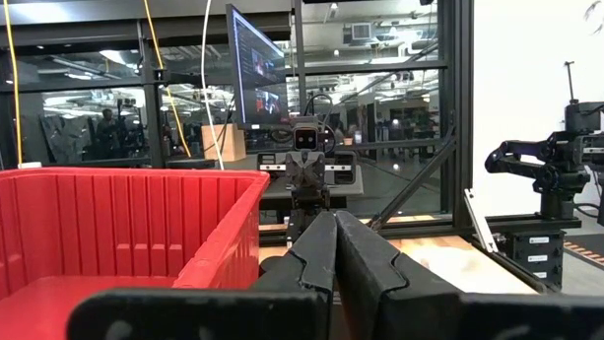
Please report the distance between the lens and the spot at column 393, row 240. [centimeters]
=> That's 76.2 cm.
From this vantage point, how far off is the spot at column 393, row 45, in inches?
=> 119.3 in or so.
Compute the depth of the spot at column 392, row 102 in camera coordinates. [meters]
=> 2.621 m, roughly.
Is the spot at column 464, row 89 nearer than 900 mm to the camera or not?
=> yes
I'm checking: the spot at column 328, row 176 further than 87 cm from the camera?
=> no
